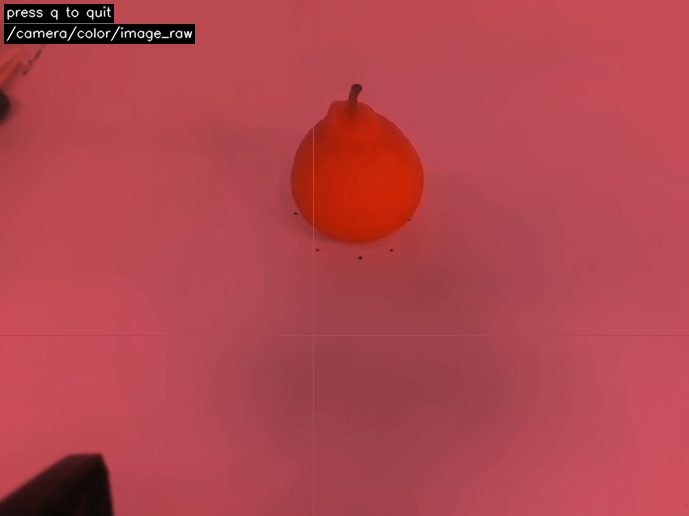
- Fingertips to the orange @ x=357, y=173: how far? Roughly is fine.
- About 30 cm.
